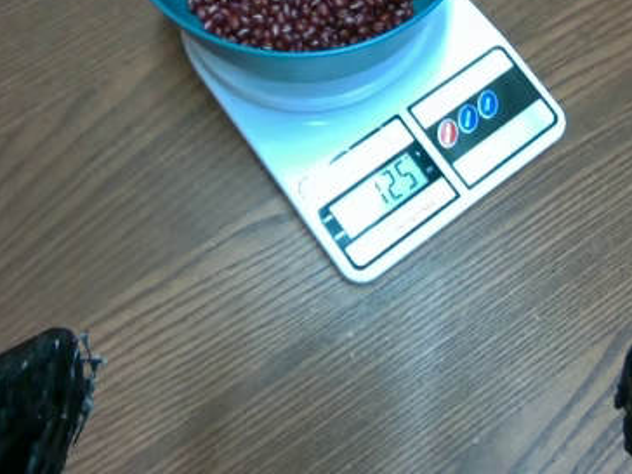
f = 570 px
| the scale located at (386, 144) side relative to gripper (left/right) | right |
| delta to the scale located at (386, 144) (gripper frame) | 1.4 cm to the right; 5.2 cm down; 20.6 cm forward |
